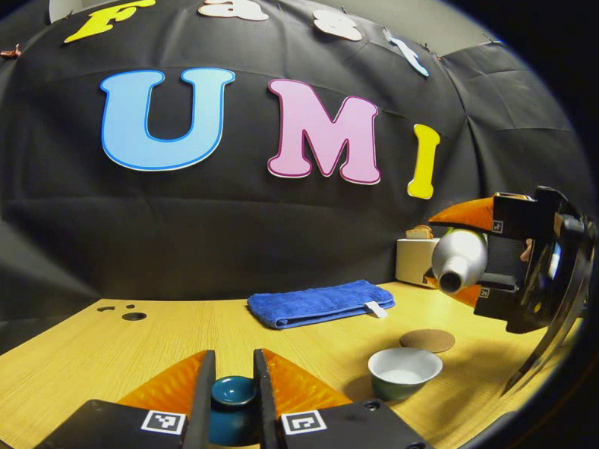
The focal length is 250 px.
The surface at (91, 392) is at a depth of 11.8 centimeters.
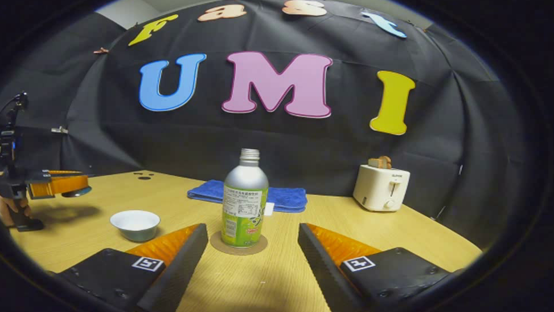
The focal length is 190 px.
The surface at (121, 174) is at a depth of 57.6 centimeters.
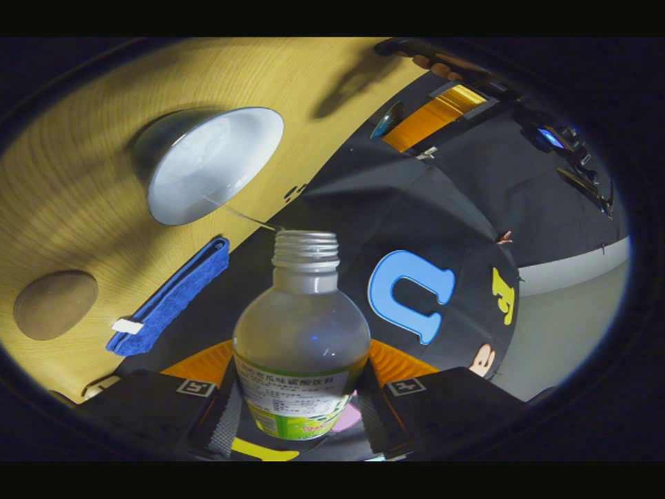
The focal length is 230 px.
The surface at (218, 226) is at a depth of 31.2 centimeters.
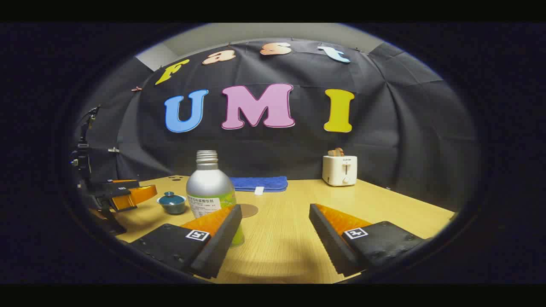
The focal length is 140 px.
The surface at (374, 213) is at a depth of 25.5 centimeters.
